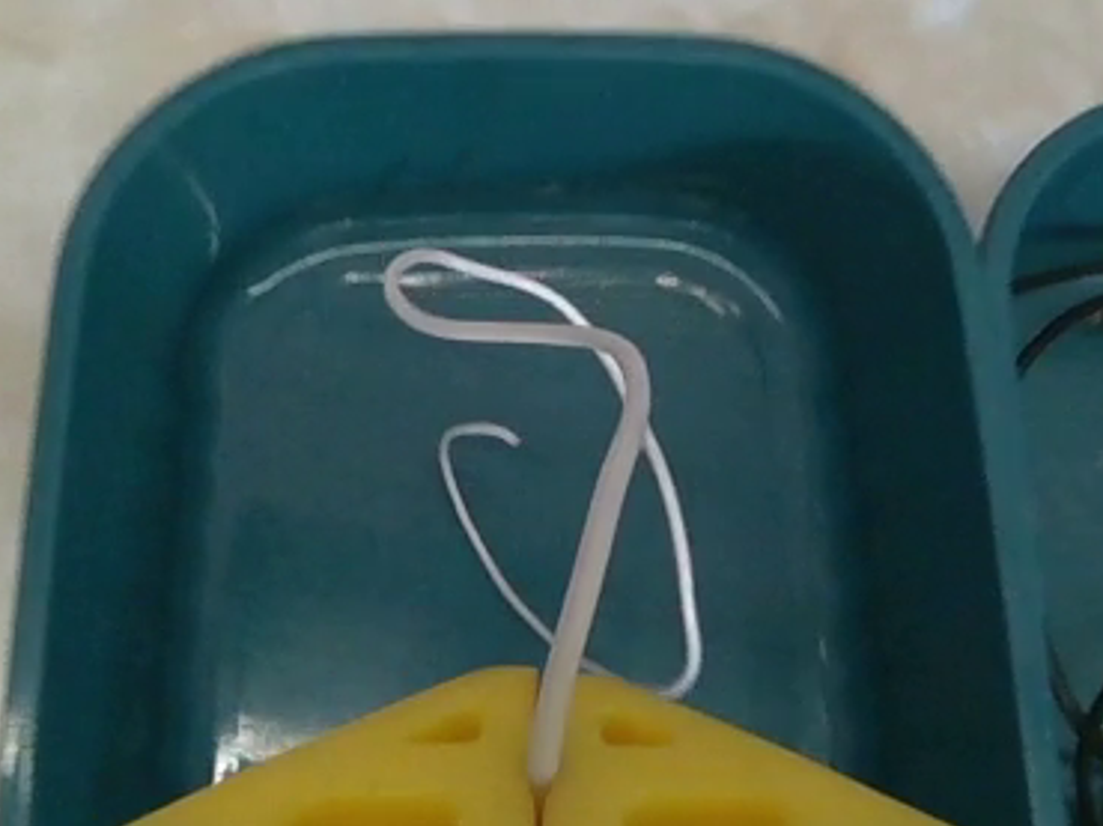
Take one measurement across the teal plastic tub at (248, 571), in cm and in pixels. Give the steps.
Physical size ~ 16.2 cm
Edges: (26, 510), (989, 435)
Size in the image = sqrt((989 - 26)**2 + (510 - 435)**2) = 966 px
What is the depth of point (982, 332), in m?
0.208
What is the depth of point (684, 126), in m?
0.237
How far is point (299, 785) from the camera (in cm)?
7.2
